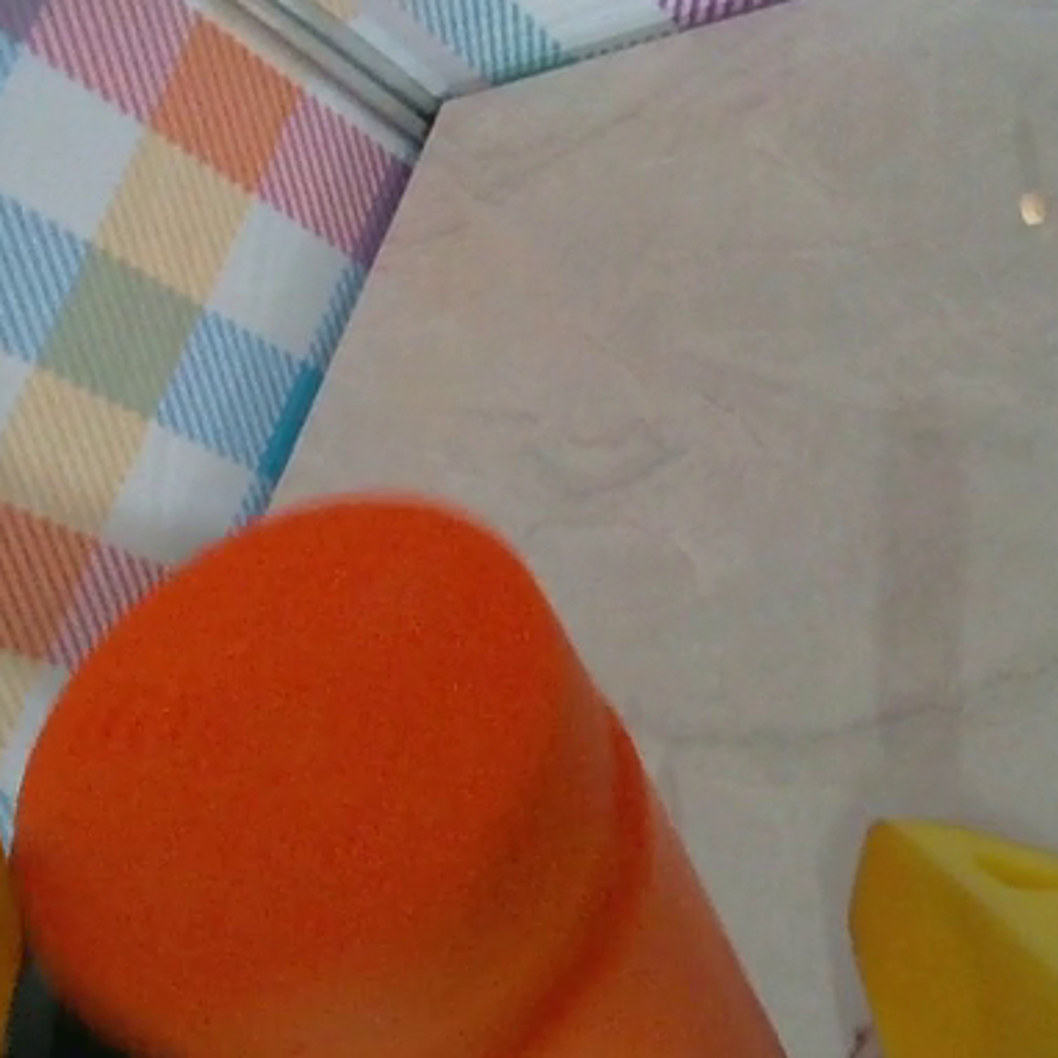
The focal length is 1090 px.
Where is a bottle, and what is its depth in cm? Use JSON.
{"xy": [353, 865], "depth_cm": 7.7}
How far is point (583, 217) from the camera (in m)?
0.585
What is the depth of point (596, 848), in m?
0.085
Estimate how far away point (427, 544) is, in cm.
9.7
